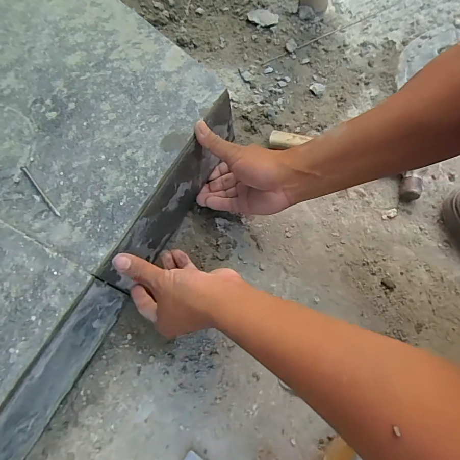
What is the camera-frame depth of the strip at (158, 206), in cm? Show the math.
Opposite edges: (231, 112), (110, 285)
True size parallel to the image plane ≈ 25.9 cm
Size in pixels = sqrt((231 - 110)^2 + (285 - 112)^2) = 211 px
Focal length ≈ 330 px
Distance from the camera = focal length * true size / size in pixels = 330 * 25.9 / 211 = 40.5 cm
